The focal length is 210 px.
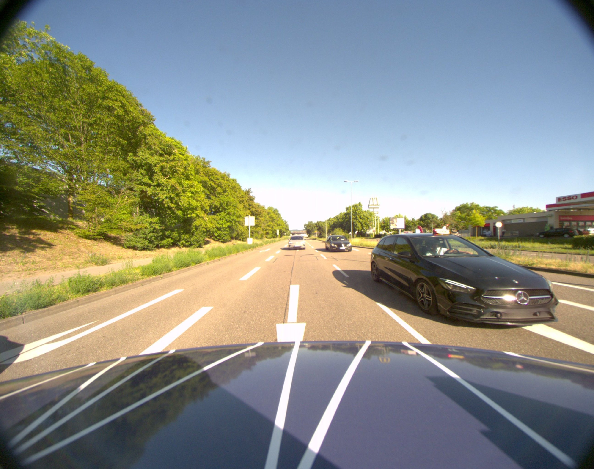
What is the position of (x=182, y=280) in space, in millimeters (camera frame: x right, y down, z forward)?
(-4706, 1791, 8508)

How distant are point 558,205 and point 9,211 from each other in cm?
5972

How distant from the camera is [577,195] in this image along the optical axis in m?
26.0

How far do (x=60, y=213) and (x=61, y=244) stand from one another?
30.1m

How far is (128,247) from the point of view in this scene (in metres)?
13.5

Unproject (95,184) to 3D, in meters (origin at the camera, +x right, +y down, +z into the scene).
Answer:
(-15.23, -3.96, 15.65)

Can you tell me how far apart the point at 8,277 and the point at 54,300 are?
4.86 metres

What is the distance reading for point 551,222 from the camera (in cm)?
3415

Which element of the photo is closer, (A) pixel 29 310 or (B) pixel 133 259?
(A) pixel 29 310

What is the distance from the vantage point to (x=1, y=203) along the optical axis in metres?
9.51

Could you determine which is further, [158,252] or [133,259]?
[158,252]

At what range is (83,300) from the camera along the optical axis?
212 inches

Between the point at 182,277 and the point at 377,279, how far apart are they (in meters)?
8.04

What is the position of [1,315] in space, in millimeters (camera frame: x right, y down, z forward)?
(-5531, 1473, 3887)

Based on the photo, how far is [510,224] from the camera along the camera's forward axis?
41.4 metres

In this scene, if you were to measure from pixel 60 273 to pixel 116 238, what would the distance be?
7201 millimetres

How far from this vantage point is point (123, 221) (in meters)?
13.5

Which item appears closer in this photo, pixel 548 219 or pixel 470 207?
pixel 548 219

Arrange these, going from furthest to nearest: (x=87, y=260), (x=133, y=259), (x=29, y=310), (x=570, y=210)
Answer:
(x=570, y=210), (x=133, y=259), (x=87, y=260), (x=29, y=310)

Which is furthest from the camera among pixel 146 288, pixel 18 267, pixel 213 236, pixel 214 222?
pixel 213 236

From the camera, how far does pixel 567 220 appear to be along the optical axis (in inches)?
1345

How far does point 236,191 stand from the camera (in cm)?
3361

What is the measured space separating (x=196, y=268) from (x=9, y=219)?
9810mm
